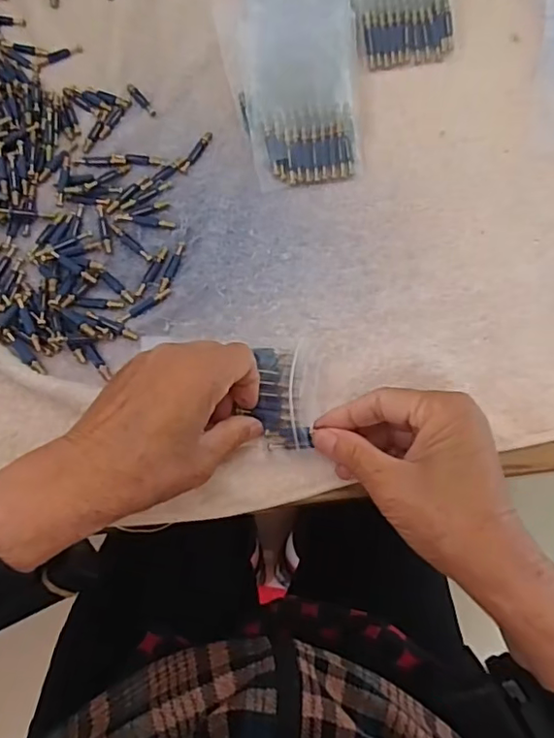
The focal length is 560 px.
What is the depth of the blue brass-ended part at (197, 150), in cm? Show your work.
Edges: (212, 133), (181, 172)
Physical size ~ 3.7 cm
Apparent size = sqrt((212 - 181)**2 + (172 - 133)**2) = 50 px
Depth = focal length * physical size / apparent size = 560 * 3.7 / 50 = 41.4 cm
